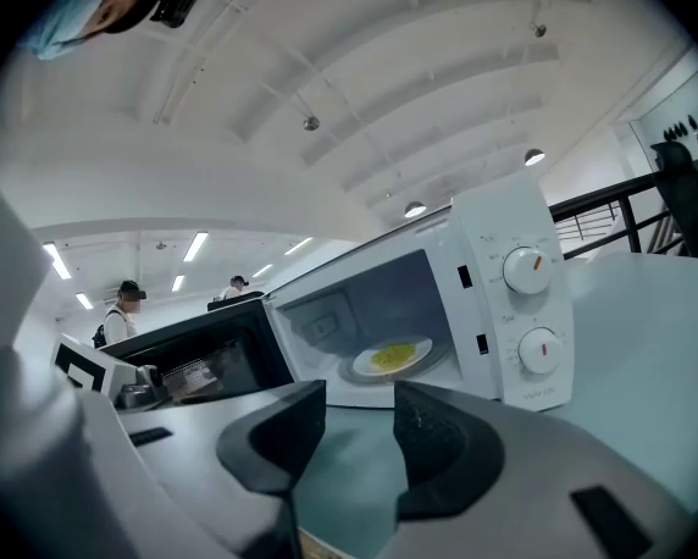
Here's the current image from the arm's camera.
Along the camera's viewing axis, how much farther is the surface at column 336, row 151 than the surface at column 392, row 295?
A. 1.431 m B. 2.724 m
B
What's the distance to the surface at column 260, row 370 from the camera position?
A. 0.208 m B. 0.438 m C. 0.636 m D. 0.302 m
D
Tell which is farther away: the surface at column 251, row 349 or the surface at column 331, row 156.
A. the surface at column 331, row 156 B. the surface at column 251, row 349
A
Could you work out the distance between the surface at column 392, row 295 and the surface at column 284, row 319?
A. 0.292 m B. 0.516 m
A
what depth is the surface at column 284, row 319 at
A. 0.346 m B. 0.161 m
A
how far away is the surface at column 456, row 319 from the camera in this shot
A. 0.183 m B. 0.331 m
A
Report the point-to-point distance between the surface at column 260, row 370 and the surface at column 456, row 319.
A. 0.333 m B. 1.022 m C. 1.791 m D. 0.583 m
A
